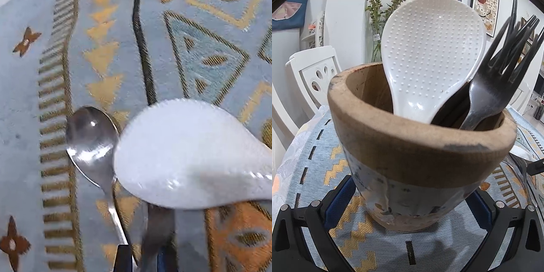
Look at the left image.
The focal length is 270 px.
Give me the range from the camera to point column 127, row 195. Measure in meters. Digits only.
0.15
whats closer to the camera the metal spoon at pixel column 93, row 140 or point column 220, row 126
point column 220, row 126
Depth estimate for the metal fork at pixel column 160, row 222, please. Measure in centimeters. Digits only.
14
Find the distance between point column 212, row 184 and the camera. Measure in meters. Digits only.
0.12
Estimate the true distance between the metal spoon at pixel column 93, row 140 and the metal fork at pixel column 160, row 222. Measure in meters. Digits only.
0.07
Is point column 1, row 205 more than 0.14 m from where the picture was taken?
yes
